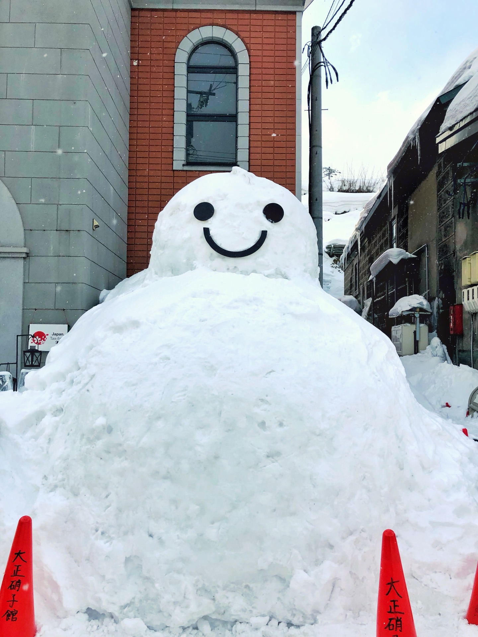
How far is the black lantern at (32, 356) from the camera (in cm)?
627.3
